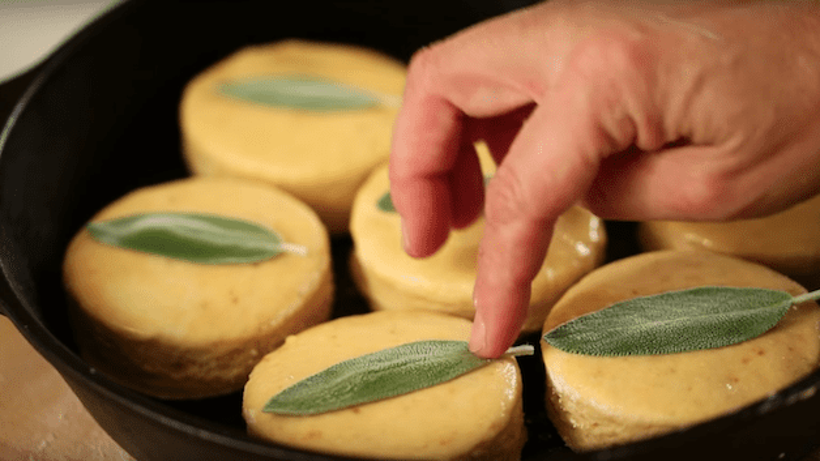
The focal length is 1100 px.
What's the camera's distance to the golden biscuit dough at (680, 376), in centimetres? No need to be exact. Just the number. 24
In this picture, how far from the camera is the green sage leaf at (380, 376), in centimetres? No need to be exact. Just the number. 25
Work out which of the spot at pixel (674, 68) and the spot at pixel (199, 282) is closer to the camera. spot at pixel (674, 68)
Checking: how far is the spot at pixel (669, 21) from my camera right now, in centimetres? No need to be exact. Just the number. 23
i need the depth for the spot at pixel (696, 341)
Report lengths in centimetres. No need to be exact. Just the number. 25
